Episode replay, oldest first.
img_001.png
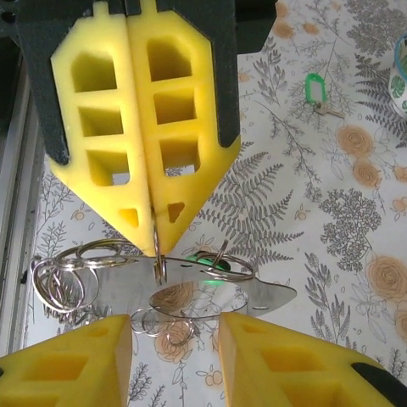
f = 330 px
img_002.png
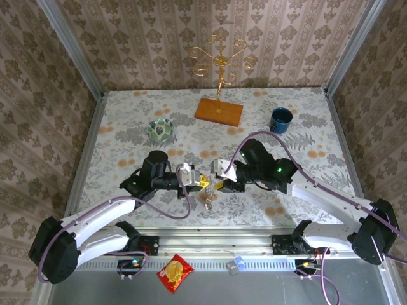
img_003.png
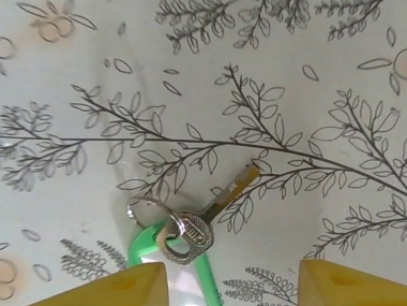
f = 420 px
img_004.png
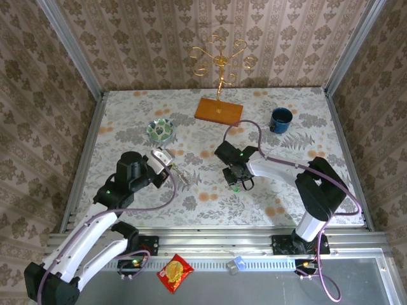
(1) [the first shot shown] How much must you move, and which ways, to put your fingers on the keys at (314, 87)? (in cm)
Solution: About 16.4 cm right, 3.2 cm up and 32.7 cm forward.
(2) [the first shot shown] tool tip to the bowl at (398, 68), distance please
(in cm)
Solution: roughly 36.5 cm
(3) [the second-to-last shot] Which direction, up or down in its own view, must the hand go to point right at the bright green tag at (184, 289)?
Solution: Shift down, then it points at the bright green tag at (184, 289).
